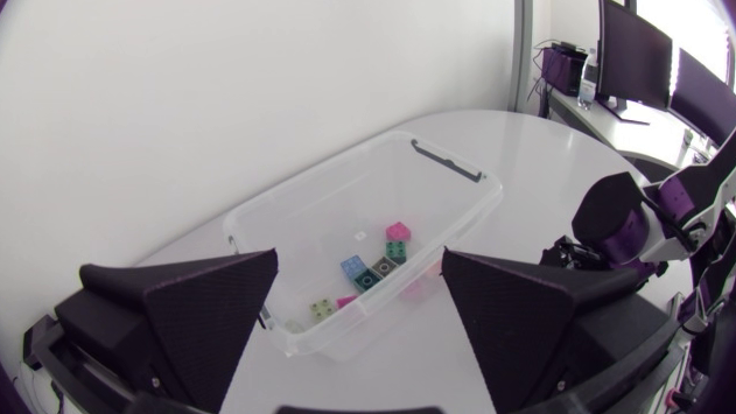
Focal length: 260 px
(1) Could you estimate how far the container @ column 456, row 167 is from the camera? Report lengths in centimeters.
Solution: 32.6 centimeters
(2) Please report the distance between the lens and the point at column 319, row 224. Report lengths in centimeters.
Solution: 36.2 centimeters
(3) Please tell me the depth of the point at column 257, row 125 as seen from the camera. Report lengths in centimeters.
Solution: 51.7 centimeters
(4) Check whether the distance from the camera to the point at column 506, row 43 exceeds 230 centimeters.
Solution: no
